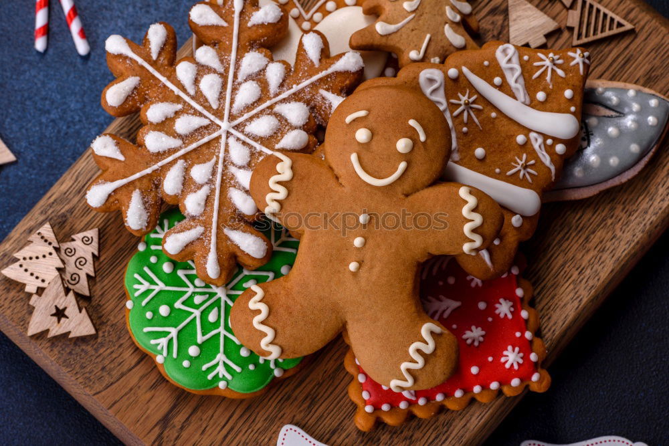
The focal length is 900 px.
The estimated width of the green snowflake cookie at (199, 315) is 6.9 cm.
